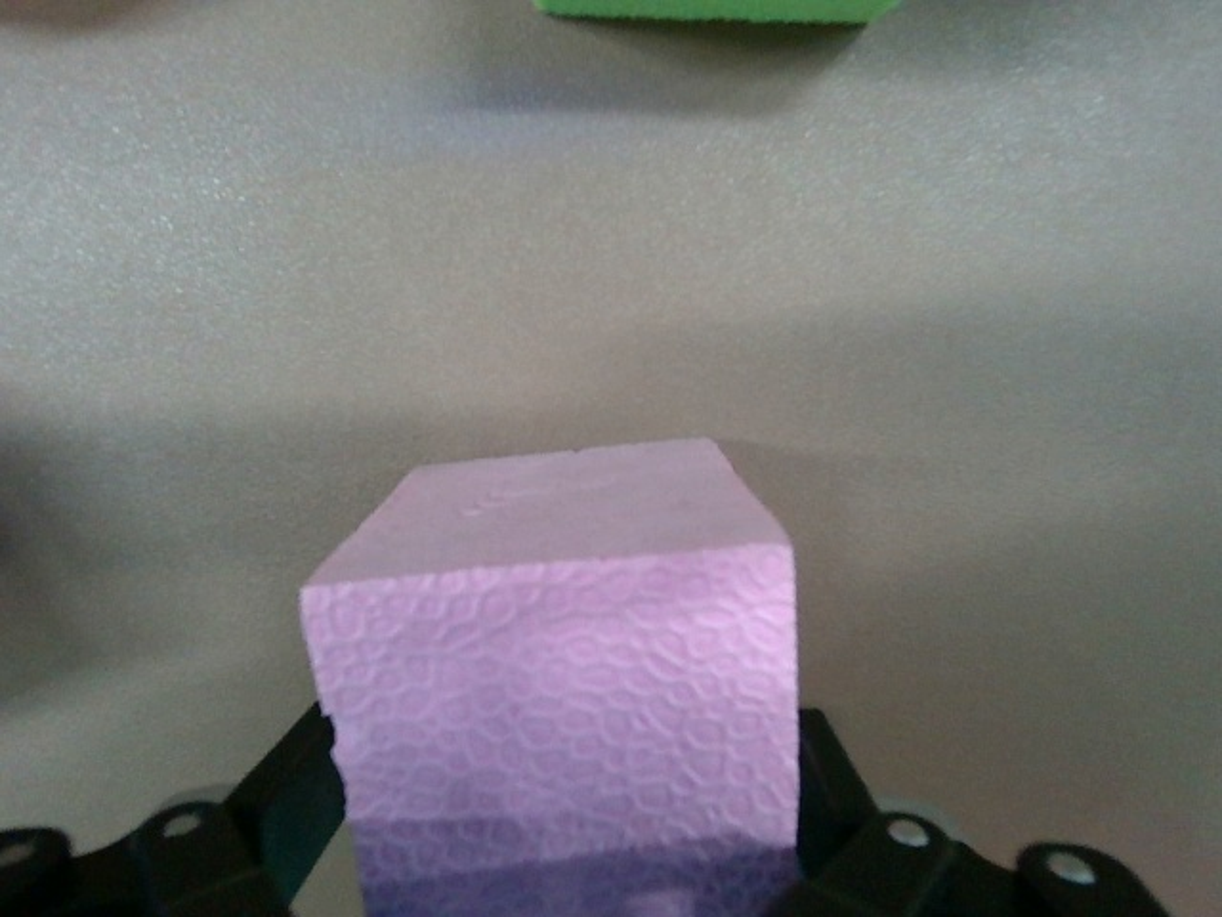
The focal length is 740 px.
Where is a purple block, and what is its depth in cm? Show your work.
Pixel: (554, 648)
Edges: (319, 688), (794, 676)
Apparent size = √((794 - 319)² + (688 - 676)²) = 475 px
True size ≈ 5.9 cm
Depth = focal length · true size / apparent size = 740 · 5.9 / 475 = 9.2 cm
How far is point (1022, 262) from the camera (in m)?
0.142
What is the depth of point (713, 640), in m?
0.090
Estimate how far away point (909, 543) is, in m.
0.154
